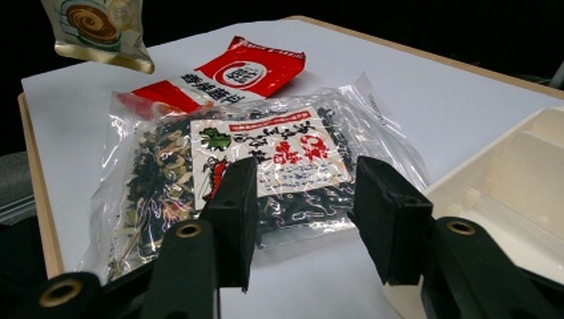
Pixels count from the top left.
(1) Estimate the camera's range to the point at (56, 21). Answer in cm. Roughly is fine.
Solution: 29
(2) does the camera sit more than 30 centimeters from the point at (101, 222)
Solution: no
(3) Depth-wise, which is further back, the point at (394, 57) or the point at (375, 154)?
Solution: point at (394, 57)
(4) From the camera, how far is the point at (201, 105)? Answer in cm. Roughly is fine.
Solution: 34
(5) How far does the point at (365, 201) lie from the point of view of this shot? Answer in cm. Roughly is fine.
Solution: 9
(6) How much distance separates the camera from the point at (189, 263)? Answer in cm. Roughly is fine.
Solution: 6
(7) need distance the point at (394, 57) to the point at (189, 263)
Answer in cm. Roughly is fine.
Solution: 47
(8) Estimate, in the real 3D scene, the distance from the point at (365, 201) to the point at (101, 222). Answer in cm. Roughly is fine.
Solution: 21
